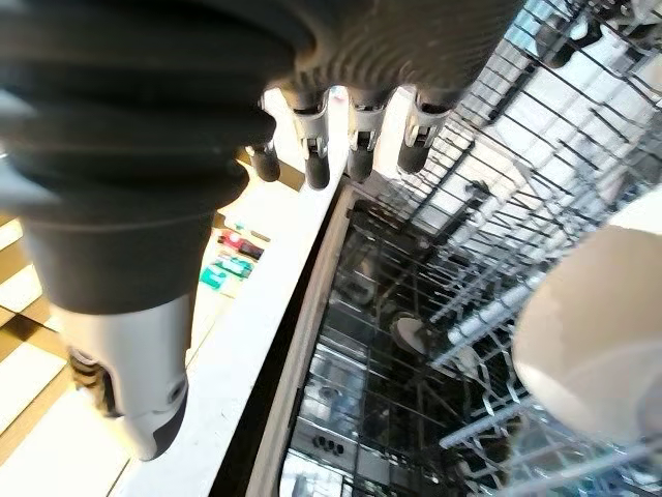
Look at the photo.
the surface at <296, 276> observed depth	31.8 centimeters
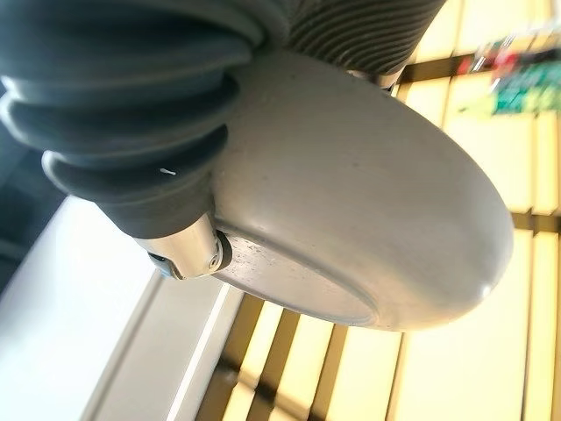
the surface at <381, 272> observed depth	9.9 centimeters
